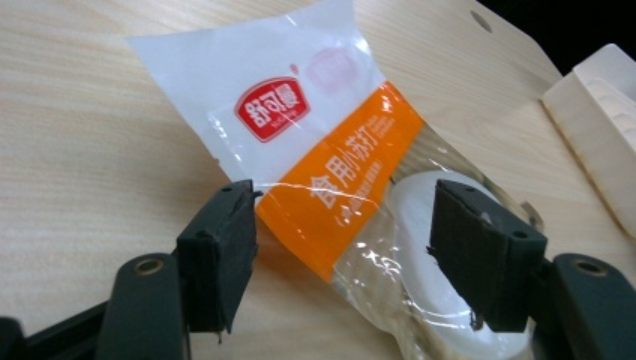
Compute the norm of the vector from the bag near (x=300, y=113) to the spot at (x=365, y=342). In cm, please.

10.1

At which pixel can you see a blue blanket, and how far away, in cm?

not visible

